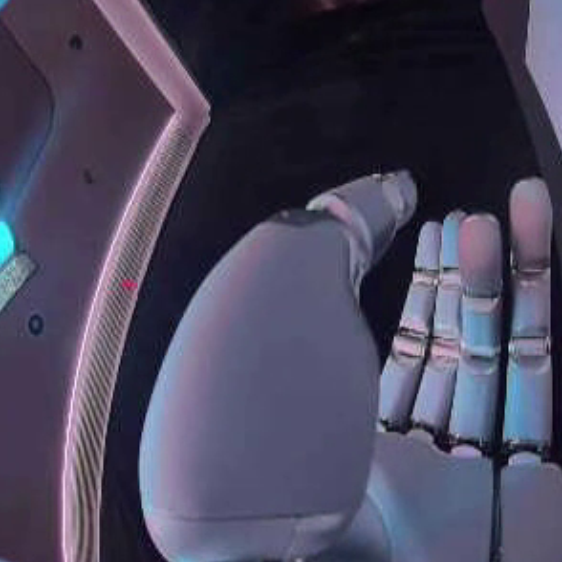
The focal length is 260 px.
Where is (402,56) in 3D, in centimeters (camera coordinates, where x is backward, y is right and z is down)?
(-87.0, 47.5, -79.6)

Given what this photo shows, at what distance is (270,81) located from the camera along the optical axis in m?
1.356

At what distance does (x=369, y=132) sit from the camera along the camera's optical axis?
32.98 inches

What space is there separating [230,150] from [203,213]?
1.007ft

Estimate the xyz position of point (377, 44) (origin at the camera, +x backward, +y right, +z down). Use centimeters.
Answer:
(-97.0, 39.9, -91.0)

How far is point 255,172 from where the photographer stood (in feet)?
3.716

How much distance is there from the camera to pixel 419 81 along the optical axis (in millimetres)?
783

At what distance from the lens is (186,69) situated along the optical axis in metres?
1.551

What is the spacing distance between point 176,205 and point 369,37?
1278 millimetres

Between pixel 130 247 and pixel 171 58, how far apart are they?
1.002 metres

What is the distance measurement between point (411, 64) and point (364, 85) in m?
0.220

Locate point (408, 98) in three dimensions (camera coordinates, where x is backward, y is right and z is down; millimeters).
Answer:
(-791, 445, -560)

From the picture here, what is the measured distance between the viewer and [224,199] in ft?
3.944

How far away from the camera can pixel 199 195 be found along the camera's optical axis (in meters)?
1.355

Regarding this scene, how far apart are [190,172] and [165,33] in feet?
2.746

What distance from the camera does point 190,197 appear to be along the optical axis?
4.622 feet

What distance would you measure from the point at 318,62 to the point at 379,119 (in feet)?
1.894

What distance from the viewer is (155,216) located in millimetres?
1475
